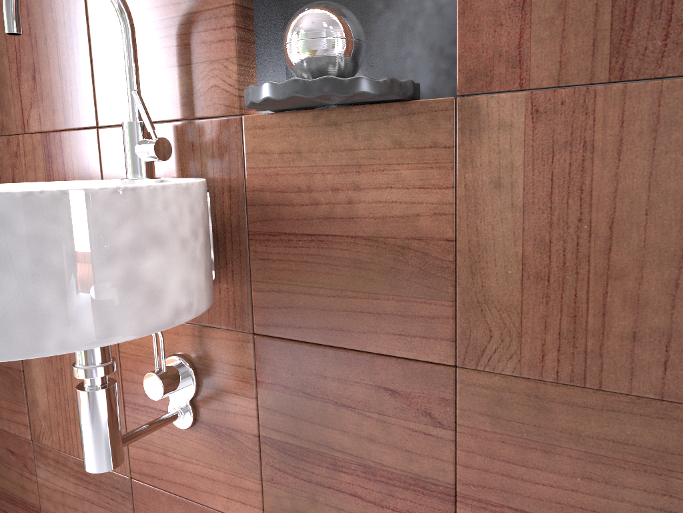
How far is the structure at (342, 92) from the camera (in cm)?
75.2
